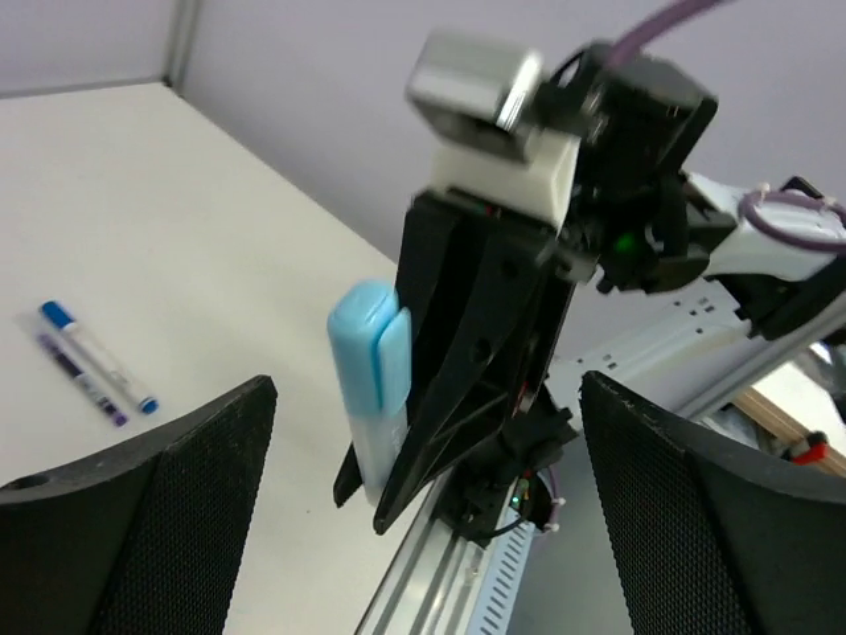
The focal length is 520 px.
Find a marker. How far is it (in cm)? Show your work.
Pixel: (54, 311)
Edges: (44, 304), (154, 410)
Apparent size = √((154 - 44)² + (410 - 304)²) = 153 px
Actual size ≈ 14.5 cm
Depth = focal length × actual size / apparent size = 520 × 14.5 / 153 = 49.3 cm
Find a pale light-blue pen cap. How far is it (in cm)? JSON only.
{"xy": [368, 327], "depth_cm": 14.3}
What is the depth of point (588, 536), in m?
0.640
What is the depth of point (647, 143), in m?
0.225
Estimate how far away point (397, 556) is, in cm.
49.7
